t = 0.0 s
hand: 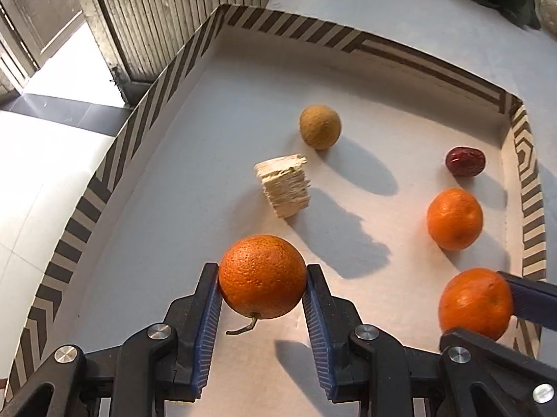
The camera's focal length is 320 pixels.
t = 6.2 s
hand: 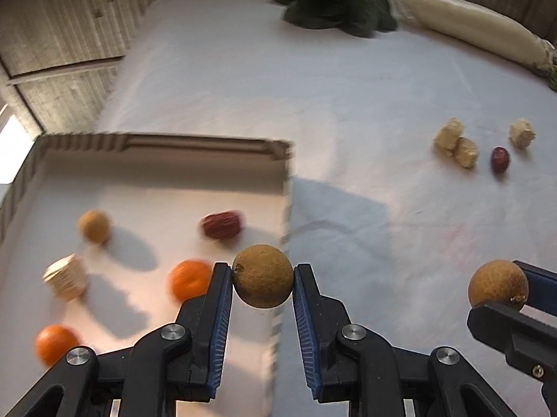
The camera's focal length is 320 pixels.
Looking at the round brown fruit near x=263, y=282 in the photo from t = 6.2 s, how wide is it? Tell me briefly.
Best guess: 2.3 cm.
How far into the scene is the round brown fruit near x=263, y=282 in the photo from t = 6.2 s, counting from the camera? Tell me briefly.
Estimated at 10.9 cm.
